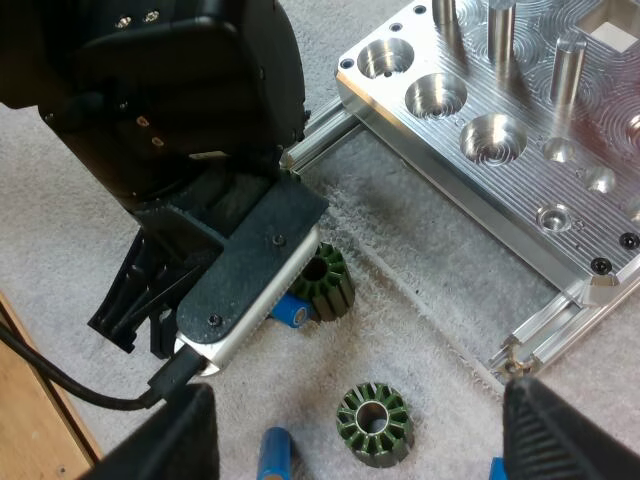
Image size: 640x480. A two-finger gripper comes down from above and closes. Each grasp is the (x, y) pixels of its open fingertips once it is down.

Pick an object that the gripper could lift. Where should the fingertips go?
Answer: [[539, 90], [592, 67]]

